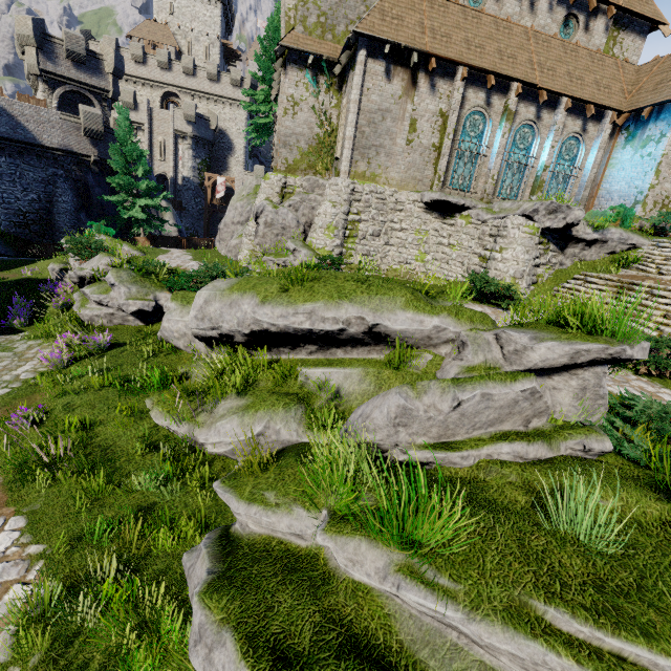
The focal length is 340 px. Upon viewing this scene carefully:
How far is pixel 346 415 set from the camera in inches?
261

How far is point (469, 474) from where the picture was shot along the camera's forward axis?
4.36 meters

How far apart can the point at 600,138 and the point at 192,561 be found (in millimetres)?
25240

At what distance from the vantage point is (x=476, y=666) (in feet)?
8.07

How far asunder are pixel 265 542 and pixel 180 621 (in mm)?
1356

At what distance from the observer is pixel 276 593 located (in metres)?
3.11

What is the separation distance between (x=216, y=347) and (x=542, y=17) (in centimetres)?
2493

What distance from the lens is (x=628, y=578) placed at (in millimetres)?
2695

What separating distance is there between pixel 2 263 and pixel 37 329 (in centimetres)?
1562

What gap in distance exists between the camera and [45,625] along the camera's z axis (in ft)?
13.2

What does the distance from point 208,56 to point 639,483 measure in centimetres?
7245

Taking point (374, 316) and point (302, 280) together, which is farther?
point (302, 280)

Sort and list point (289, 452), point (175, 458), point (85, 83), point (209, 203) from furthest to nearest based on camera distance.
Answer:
1. point (209, 203)
2. point (85, 83)
3. point (175, 458)
4. point (289, 452)

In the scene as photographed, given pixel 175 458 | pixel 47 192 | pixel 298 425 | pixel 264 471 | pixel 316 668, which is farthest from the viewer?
pixel 47 192

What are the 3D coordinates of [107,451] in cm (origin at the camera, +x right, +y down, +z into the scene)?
(-454, 231, 668)

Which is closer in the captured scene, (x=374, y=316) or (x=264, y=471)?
(x=264, y=471)

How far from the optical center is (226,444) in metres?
6.59

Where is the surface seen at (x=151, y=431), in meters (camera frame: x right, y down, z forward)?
(-3.93, 2.05, 7.17)

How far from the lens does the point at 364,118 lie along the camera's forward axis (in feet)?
52.3

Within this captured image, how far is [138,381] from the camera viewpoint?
8688mm

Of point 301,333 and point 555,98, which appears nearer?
point 301,333

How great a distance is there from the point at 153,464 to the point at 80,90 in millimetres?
37337

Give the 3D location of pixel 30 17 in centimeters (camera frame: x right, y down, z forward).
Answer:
(-2301, -2404, 2534)
